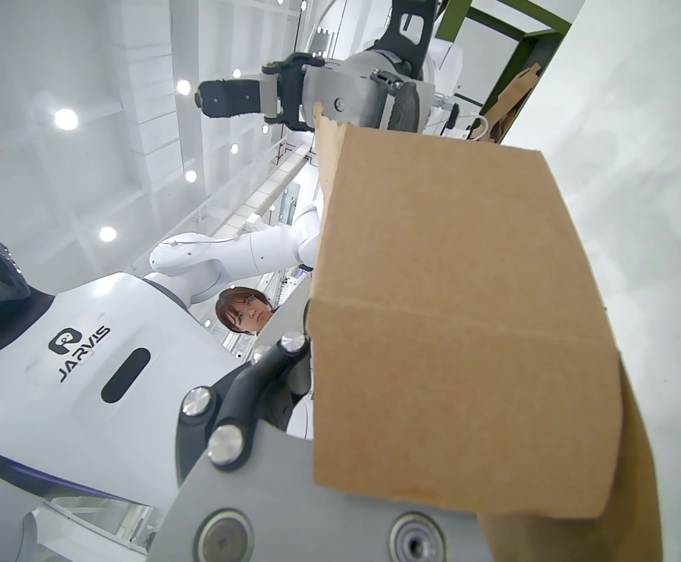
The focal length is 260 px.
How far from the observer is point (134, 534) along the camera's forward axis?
12.456 ft

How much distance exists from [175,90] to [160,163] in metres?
1.207

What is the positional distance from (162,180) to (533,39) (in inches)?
202.57

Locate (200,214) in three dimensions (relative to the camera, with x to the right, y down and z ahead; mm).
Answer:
(-2692, -1210, 5286)

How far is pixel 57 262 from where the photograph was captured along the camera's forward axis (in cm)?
326.0

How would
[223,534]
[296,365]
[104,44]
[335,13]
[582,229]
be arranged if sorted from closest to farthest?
[223,534] → [296,365] → [582,229] → [104,44] → [335,13]

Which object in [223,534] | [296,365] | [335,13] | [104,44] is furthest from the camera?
[335,13]

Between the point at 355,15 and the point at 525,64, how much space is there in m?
6.528

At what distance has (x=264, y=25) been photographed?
4.766 metres

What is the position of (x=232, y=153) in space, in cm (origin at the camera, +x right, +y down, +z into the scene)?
(-218.0, -271.1, 570.1)

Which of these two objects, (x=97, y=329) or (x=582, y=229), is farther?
(x=97, y=329)

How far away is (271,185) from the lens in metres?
6.564

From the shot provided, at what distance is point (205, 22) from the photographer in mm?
3709

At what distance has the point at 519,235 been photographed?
6.8 cm

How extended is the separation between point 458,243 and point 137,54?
5144mm

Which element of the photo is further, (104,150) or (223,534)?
(104,150)

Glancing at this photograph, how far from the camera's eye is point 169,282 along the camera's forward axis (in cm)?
46.0

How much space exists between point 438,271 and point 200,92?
0.173 meters

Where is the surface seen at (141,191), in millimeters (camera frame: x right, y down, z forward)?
(-3042, -1314, 4024)

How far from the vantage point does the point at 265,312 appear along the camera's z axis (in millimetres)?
1028

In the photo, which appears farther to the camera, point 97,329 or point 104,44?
point 104,44

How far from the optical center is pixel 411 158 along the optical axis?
0.283 feet

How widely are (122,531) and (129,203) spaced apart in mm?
5488
